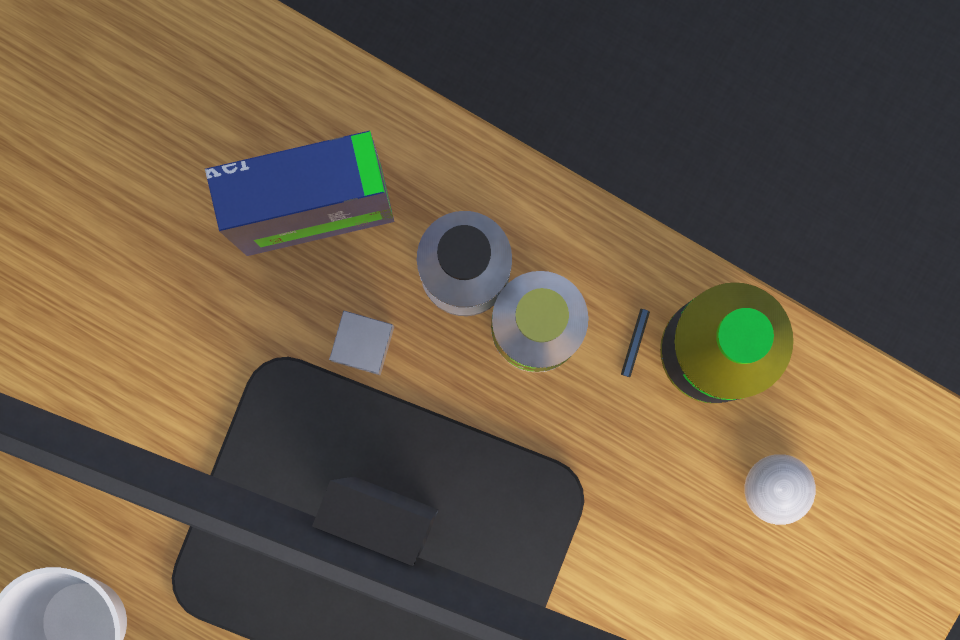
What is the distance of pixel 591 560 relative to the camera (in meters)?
1.60

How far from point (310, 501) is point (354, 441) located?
0.04 m

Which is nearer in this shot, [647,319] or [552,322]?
[552,322]

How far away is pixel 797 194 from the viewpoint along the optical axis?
2.24m

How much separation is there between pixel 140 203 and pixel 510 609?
0.44 m

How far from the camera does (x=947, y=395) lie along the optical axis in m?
1.60

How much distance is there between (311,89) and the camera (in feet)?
5.29

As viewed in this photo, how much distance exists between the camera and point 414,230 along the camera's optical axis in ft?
5.28

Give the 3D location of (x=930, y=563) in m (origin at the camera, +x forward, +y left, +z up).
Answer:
(1.598, -0.276, -0.149)

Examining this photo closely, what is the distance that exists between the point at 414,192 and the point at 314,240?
0.224 feet

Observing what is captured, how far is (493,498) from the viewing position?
159.0 cm

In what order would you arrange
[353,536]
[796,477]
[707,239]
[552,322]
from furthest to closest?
[707,239]
[796,477]
[552,322]
[353,536]

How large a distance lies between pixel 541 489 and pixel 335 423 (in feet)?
0.43

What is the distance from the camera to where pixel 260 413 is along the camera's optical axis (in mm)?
1592

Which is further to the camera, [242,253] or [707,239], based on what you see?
[707,239]

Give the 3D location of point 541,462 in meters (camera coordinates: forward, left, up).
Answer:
(1.591, -0.038, -0.087)

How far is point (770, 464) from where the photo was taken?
1.57 meters
